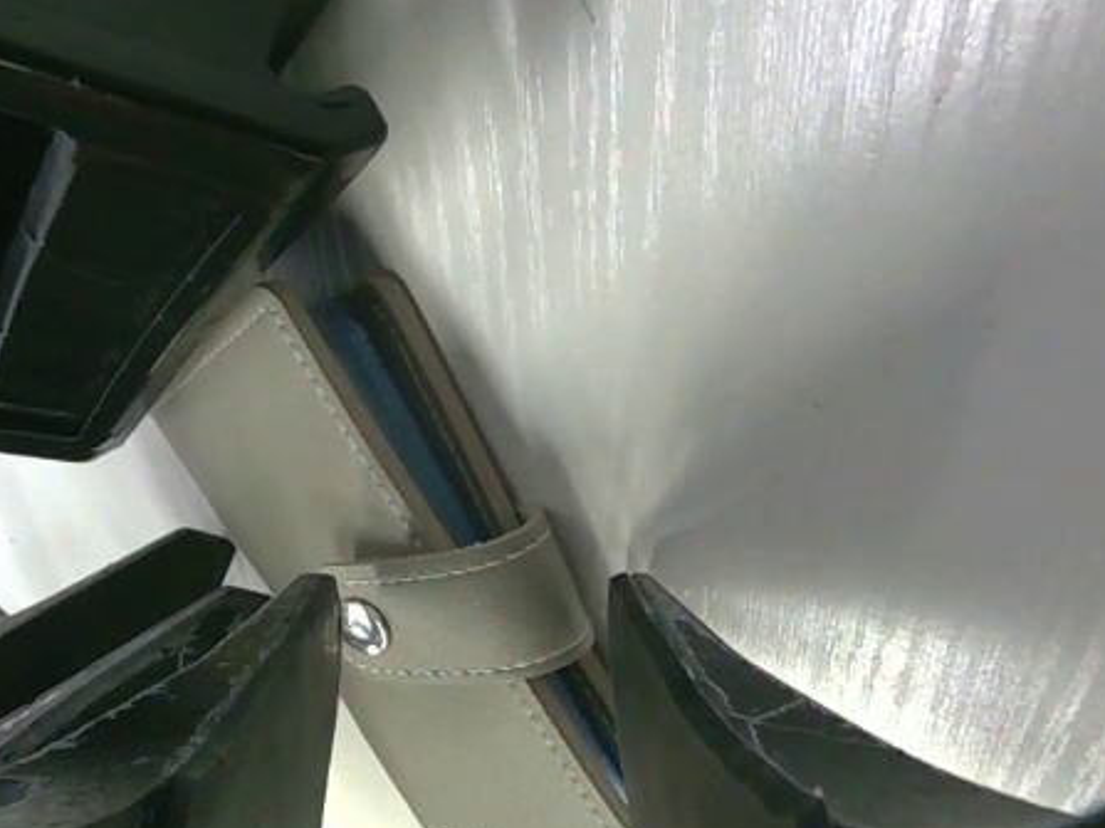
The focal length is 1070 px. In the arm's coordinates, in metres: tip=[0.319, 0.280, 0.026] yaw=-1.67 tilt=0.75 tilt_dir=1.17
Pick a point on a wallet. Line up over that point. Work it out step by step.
Wallet: pixel (315, 418)
Spot straight below the gripper: (500, 567)
Error right in the picture ≈ -0.033 m
Error up in the picture ≈ 0.012 m
Picture right, in the arm's axes = (cos(yaw), sin(yaw)) = (cos(-1.67), sin(-1.67)) = (-0.099, -0.995)
Picture up, in the arm's axes = (-sin(yaw), cos(yaw)) = (0.995, -0.099)
Move = error right × picture right + error up × picture up = -0.033 × (-0.099, -0.995) + 0.012 × (0.995, -0.099) = (0.015, 0.032) m
New position = tip + move = (0.319, 0.280) + (0.015, 0.032) = (0.334, 0.312) m
Distance to move = √(0.015² + 0.032²) = 0.035 m
Lined up before the move (within 0.02 m)? 0.035 ≥ 0.02, so no
